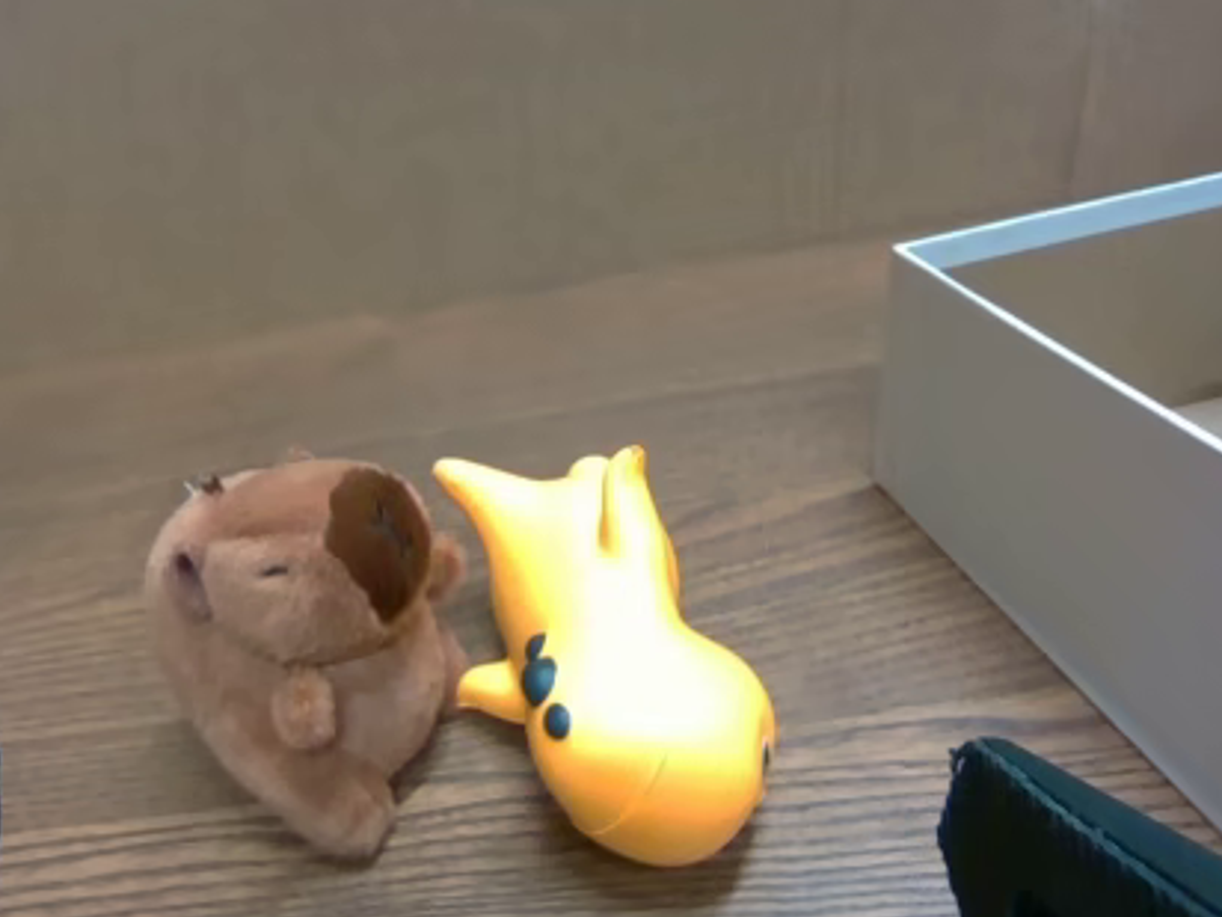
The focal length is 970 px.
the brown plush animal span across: 9.8 cm.
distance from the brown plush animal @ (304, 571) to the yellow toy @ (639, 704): 9.0 cm.
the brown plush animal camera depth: 24.5 cm.
